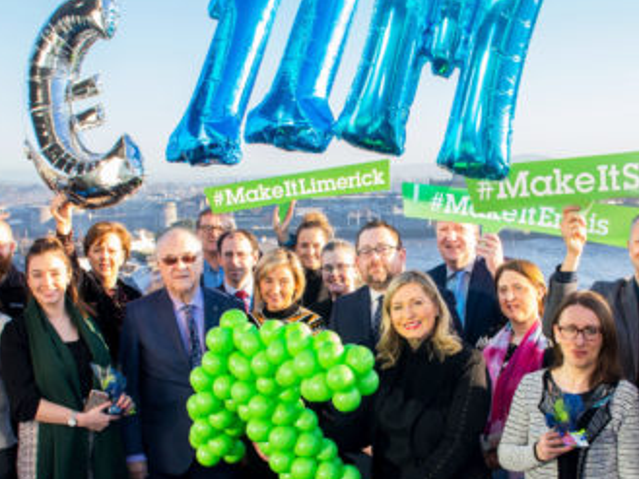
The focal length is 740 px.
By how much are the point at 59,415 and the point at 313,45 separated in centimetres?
284

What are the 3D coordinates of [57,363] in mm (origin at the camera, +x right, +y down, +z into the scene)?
(-1040, 505, 3037)

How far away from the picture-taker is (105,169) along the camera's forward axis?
14.3 feet

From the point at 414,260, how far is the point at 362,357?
1842 inches

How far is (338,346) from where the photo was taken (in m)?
2.43

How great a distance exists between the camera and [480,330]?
139 inches

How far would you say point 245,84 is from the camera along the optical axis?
4.96 m

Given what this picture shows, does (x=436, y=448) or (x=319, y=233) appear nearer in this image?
(x=436, y=448)

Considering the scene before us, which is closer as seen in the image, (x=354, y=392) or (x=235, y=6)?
(x=354, y=392)

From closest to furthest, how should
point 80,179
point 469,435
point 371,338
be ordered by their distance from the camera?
point 469,435
point 371,338
point 80,179

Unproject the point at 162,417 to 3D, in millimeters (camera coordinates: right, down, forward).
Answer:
(-686, 790, 3262)

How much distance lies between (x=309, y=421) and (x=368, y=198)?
299 cm

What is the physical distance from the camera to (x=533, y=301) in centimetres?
274

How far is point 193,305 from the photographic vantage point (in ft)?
11.0

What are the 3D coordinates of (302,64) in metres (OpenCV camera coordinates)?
(-0.09, -1.09, 4.81)

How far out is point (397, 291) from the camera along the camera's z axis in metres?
2.55

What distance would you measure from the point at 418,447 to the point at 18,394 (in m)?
1.64

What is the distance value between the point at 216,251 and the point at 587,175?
7.83ft

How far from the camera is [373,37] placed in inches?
186

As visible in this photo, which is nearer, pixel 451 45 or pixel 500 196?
pixel 500 196

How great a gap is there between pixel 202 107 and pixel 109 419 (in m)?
2.46

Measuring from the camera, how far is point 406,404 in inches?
98.8

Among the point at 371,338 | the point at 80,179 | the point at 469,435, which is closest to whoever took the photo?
the point at 469,435
